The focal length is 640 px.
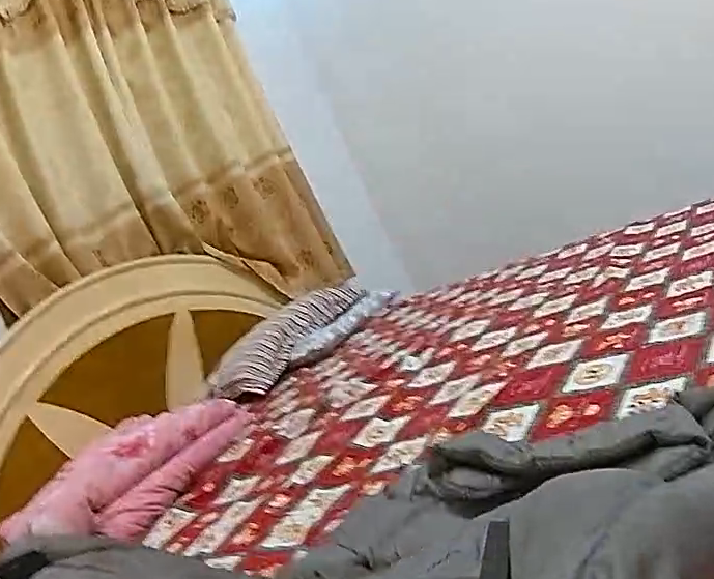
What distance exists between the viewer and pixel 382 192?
9.974ft

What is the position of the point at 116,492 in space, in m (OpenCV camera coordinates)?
(-0.503, 0.377, 1.176)

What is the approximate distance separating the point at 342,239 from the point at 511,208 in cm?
74.5

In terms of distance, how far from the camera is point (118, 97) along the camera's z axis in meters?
2.063

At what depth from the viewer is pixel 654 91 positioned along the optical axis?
2211 mm

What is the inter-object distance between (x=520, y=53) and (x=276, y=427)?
1.891 m

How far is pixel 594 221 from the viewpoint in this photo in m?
2.512

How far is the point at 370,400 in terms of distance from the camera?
1.188m

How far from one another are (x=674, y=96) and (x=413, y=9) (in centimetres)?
118.7

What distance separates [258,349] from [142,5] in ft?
4.859

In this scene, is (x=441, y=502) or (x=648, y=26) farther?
(x=648, y=26)

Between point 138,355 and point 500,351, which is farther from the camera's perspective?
point 138,355

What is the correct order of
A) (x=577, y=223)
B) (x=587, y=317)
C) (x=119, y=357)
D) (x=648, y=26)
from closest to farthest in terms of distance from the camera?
(x=587, y=317)
(x=119, y=357)
(x=648, y=26)
(x=577, y=223)

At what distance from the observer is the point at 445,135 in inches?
109.06

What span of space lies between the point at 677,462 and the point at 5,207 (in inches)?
74.00

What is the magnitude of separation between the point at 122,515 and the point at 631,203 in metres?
2.162

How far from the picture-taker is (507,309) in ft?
4.385

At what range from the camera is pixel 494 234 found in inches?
109.89

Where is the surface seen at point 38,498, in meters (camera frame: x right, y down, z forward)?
(-0.770, 0.436, 1.299)

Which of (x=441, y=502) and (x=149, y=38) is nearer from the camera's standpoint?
(x=441, y=502)

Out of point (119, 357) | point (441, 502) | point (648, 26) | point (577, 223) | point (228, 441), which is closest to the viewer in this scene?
point (441, 502)

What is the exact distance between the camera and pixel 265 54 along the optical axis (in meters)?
2.787

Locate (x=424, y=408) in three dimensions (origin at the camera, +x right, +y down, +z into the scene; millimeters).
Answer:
(109, 194, 1028)
